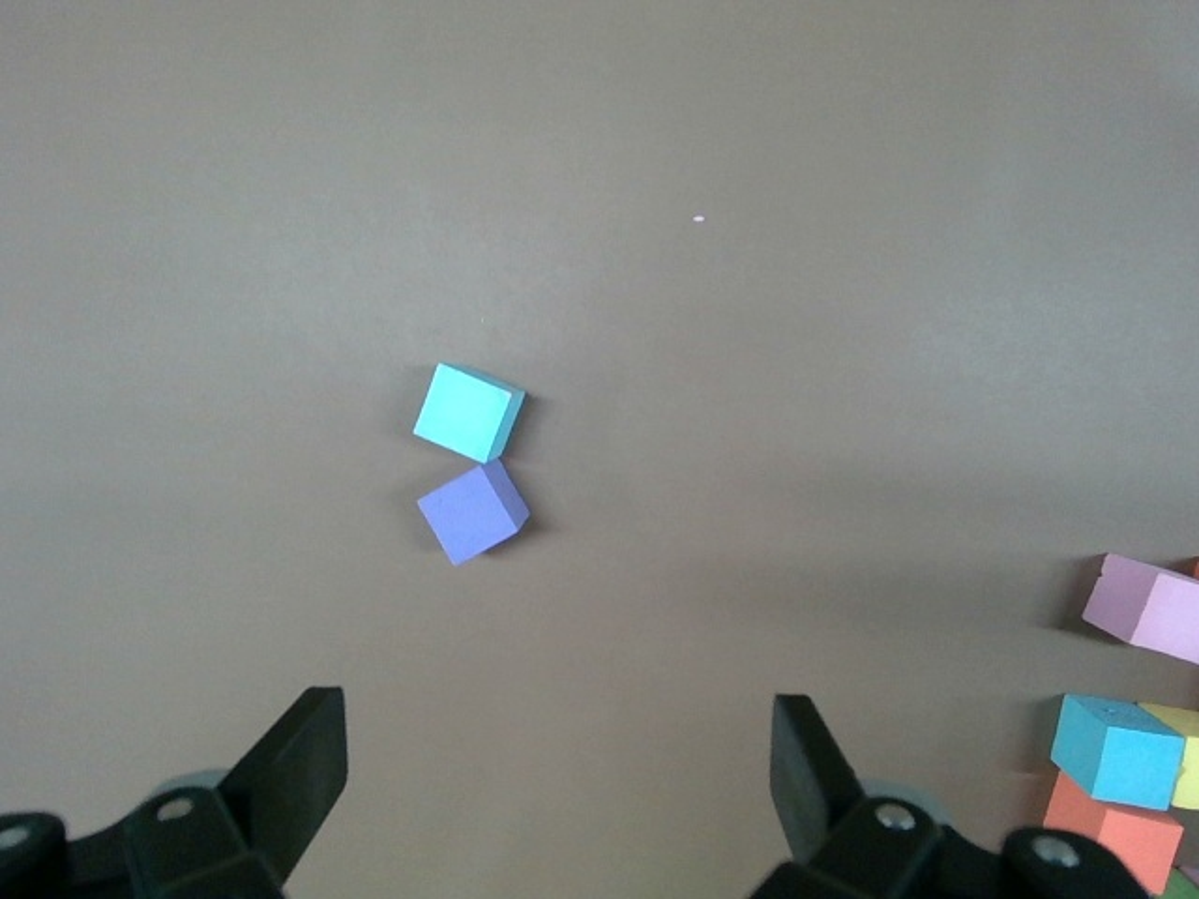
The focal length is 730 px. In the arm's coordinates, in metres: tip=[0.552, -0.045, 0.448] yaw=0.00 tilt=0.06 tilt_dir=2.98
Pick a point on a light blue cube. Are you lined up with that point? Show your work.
Light blue cube: at (469, 412)
Going straight down, the gripper lands at: (625, 488)
Gap right in the image ≈ -0.116 m
Gap up in the image ≈ 0.067 m
Image right, in the arm's axes = (cos(yaw), sin(yaw)) = (cos(0.00), sin(0.00)) = (1.000, 0.000)
Image up, in the arm's axes = (-sin(yaw), cos(yaw)) = (0.000, 1.000)
Move = gap right · image right + gap up · image up = -0.116 · (1.000, 0.000) + 0.067 · (0.000, 1.000) = (-0.116, 0.067) m
New position = tip + move = (0.552, -0.045) + (-0.116, 0.067) = (0.436, 0.022) m
Distance to move = √((-0.116)² + 0.067²) = 0.134 m
Lined up (within 0.02 m)? 0.134 ≥ 0.02, so no
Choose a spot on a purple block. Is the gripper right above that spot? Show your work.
Purple block: at (476, 510)
Going straight down, the gripper lands at: (625, 488)
Gap right in the image ≈ -0.113 m
Gap up in the image ≈ -0.008 m
Image right, in the arm's axes = (cos(yaw), sin(yaw)) = (cos(0.00), sin(0.00)) = (1.000, 0.000)
Image up, in the arm's axes = (-sin(yaw), cos(yaw)) = (0.000, 1.000)
Move = gap right · image right + gap up · image up = -0.113 · (1.000, 0.000) + (-0.008) · (0.000, 1.000) = (-0.113, -0.008) m
New position = tip + move = (0.552, -0.045) + (-0.113, -0.008) = (0.439, -0.053) m
Distance to move = √((-0.113)² + (-0.008)²) = 0.113 m
Lined up (within 0.02 m)? 0.113 ≥ 0.02, so no
